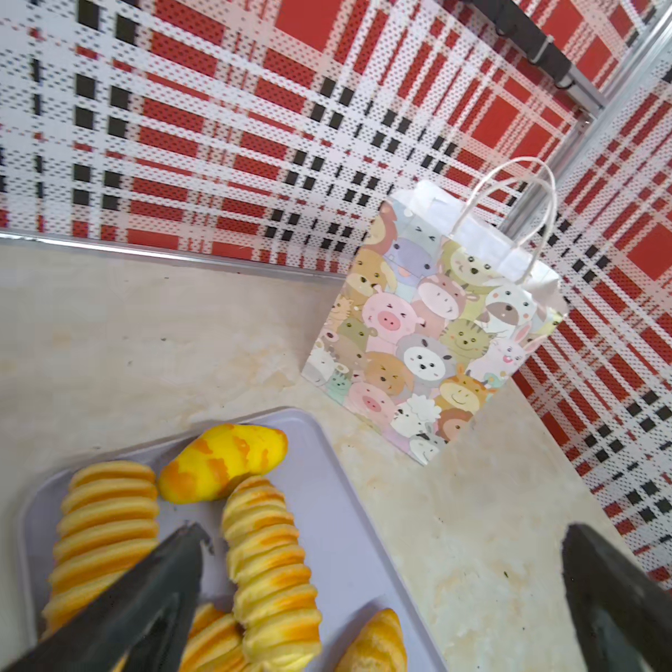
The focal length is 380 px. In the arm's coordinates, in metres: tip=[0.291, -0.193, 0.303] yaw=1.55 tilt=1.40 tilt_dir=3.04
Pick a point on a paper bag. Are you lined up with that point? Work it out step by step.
Paper bag: pixel (424, 325)
Where the gripper would land, going straight down: below the image
Gap right in the image ≈ 0.112 m
Gap up in the image ≈ 0.285 m
Image right, in the arm's axes = (cos(yaw), sin(yaw)) = (cos(1.55), sin(1.55)) = (0.021, 1.000)
Image up, in the arm's axes = (-sin(yaw), cos(yaw)) = (-1.000, 0.021)
Move = gap right · image right + gap up · image up = 0.112 · (0.021, 1.000) + 0.285 · (-1.000, 0.021) = (-0.283, 0.118) m
Goal = tip + move = (0.291, -0.193) + (-0.283, 0.118) = (0.008, -0.075) m
Length of the move = √((-0.283)² + 0.118²) = 0.307 m
Lined up (within 0.02 m)? 0.307 ≥ 0.02, so no
